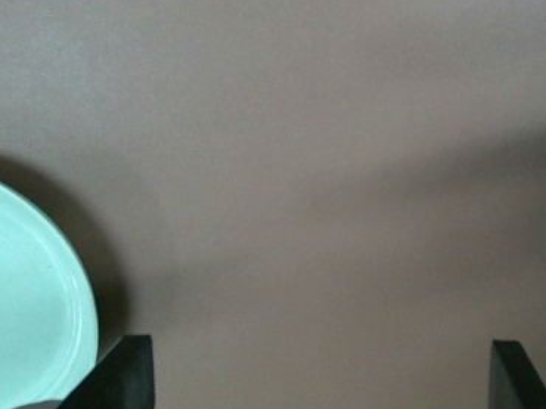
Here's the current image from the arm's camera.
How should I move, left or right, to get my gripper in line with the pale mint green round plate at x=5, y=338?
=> Looks like left.
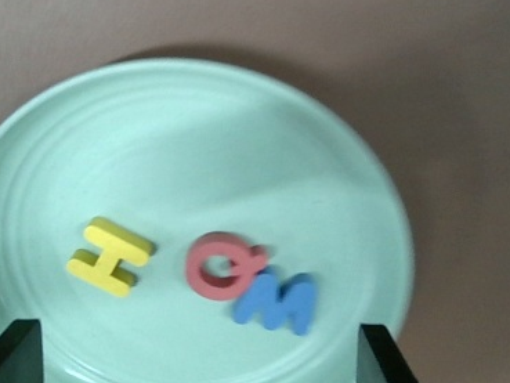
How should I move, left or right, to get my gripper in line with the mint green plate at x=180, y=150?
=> Looks like left.
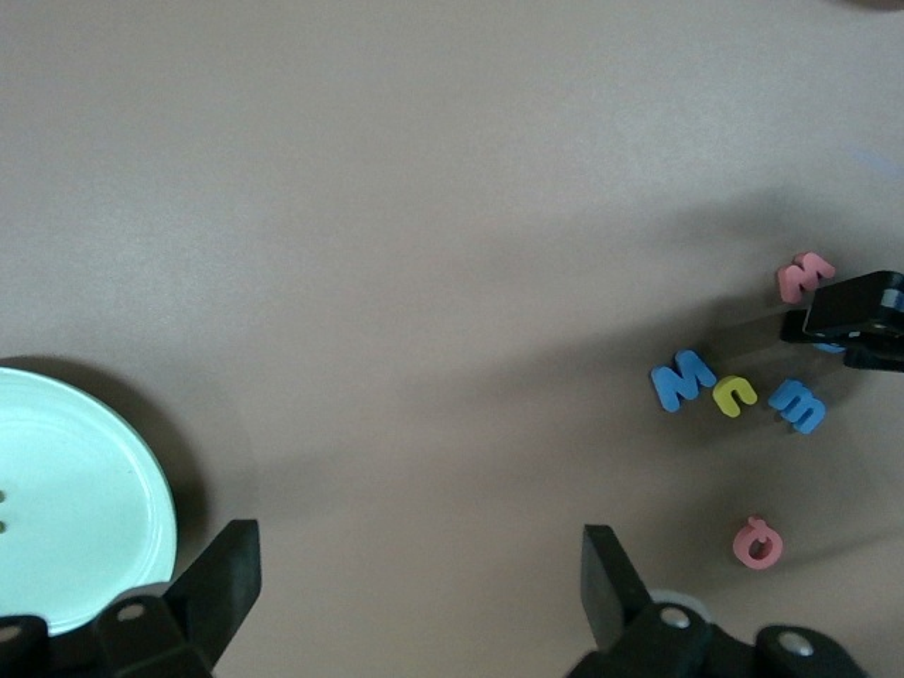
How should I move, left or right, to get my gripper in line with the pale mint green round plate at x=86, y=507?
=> Looks like left.
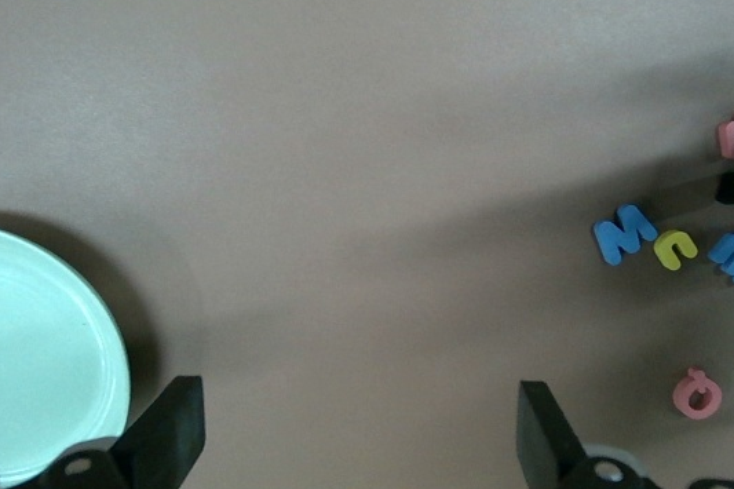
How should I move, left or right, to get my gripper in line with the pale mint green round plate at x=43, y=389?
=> Looks like left.
